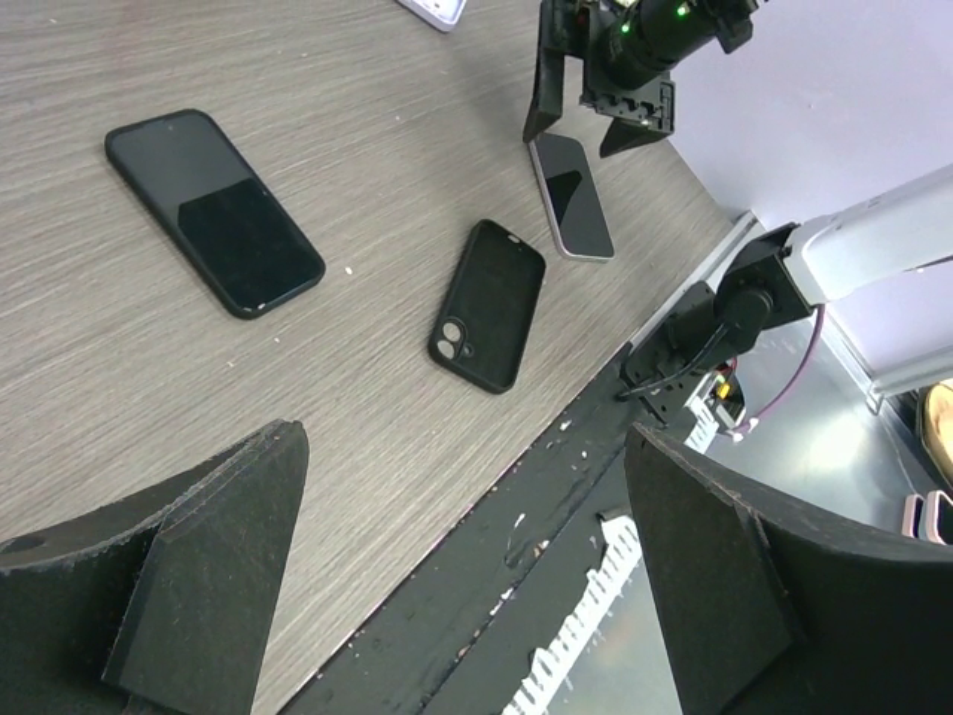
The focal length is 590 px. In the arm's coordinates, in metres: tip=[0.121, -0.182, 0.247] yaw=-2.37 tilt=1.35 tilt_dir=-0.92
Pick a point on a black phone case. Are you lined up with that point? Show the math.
Black phone case: at (501, 364)
Where the gripper would land if lowered vertically: (267, 547)
Offset right in the image ≈ 0.158 m
Offset up in the image ≈ 0.152 m
Image right, in the arm's axes = (cos(yaw), sin(yaw)) = (cos(-2.37), sin(-2.37)) = (-0.717, -0.697)
Image up, in the arm's axes = (-sin(yaw), cos(yaw)) = (0.697, -0.717)
Move = offset right · image right + offset up · image up = 0.158 · (-0.717, -0.697) + 0.152 · (0.697, -0.717) = (-0.007, -0.219) m
Target = tip + move = (0.121, -0.182) + (-0.007, -0.219) = (0.114, -0.401) m
Distance to move = √((-0.007)² + (-0.219)²) = 0.219 m
Lined up (within 0.02 m)? 0.219 ≥ 0.02, so no
